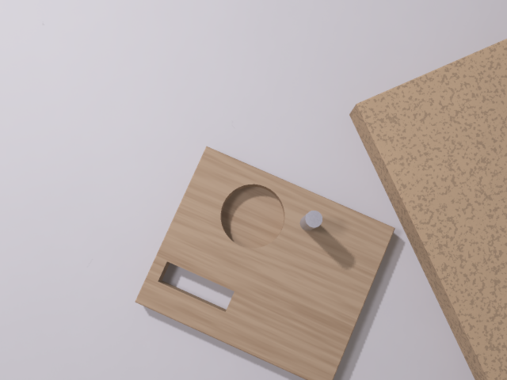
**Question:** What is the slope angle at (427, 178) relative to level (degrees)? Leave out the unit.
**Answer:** 0

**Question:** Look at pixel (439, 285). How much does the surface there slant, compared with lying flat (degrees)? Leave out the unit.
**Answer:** 89

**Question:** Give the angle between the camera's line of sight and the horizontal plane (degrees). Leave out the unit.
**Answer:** 83

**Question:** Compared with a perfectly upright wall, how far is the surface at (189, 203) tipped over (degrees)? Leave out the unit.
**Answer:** 90

